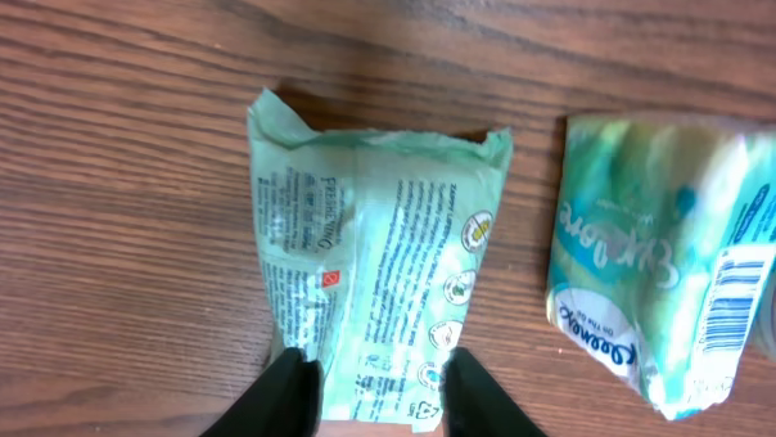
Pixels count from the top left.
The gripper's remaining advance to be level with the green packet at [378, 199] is 0.037 metres.
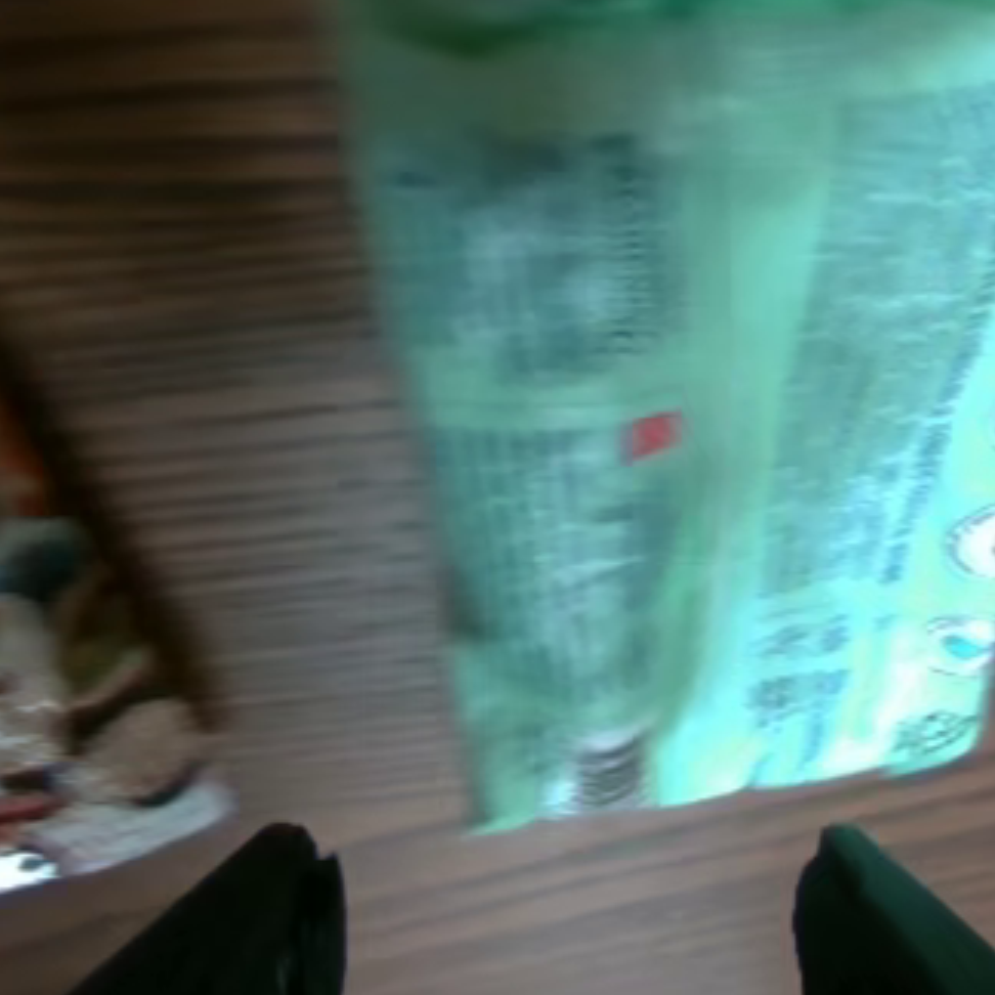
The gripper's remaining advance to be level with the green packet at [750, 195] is 0.022 metres.
